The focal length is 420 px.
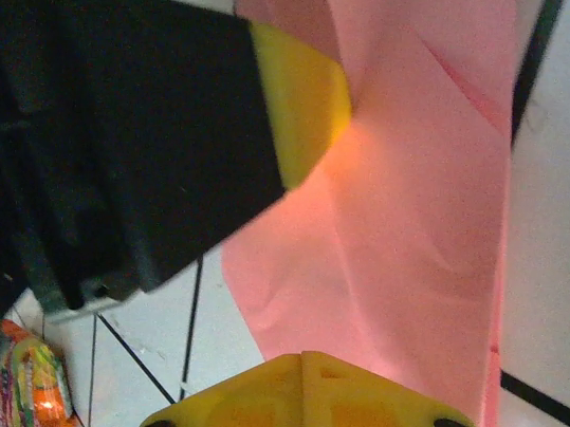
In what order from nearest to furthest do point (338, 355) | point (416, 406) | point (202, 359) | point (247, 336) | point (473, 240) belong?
point (416, 406)
point (473, 240)
point (338, 355)
point (247, 336)
point (202, 359)

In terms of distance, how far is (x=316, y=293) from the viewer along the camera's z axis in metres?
0.129

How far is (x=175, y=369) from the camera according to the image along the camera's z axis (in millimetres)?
195

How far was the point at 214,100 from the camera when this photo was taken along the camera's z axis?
7.8cm

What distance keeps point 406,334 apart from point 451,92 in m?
0.061

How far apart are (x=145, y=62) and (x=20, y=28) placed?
20mm

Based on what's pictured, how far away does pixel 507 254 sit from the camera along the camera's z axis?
0.089 metres

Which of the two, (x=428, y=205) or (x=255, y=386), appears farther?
(x=428, y=205)

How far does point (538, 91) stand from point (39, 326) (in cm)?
39.1

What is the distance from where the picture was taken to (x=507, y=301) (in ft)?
0.295

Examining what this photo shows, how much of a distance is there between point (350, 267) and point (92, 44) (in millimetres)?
83

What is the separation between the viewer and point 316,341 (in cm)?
13.1

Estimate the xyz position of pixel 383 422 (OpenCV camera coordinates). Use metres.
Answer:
(0.017, 0.035, 0.069)

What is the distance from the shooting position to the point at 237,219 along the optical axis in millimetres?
84

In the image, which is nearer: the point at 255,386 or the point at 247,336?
the point at 255,386

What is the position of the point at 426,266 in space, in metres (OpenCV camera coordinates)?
(0.035, 0.013, 0.103)

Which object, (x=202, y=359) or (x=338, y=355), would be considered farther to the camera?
(x=202, y=359)

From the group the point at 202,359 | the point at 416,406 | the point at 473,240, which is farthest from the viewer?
the point at 202,359

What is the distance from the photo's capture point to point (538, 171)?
0.275ft

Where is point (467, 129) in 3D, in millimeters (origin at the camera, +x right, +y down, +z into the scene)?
(41, -19, 93)

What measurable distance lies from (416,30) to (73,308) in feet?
0.322

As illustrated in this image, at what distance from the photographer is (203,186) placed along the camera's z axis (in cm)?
7.9

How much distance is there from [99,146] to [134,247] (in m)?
0.018
